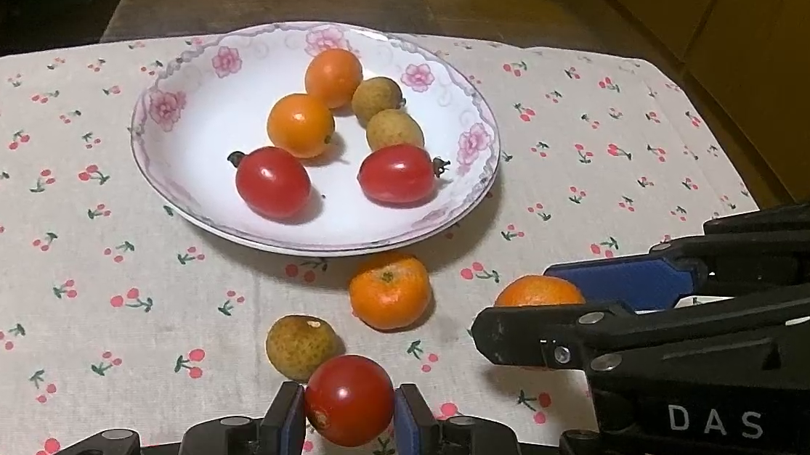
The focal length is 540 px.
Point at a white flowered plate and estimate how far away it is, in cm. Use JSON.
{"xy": [207, 109], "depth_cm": 28.7}
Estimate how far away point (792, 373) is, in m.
0.067
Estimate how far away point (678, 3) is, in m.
0.716
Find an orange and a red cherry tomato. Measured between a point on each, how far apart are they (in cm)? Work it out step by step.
Orange: at (389, 289), depth ~ 22.0 cm
Red cherry tomato: at (348, 390), depth ~ 14.6 cm
Difference across the image ~ 3.0 cm
Depth difference = 22.0 - 14.6 = 7.4 cm
Straight-line distance = sqrt(difference across the image**2 + depth difference**2) = sqrt(3.0**2 + 7.4**2) = 8.0 cm
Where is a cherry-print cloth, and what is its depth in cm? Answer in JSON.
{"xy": [21, 302], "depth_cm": 21.4}
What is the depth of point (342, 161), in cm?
28.0
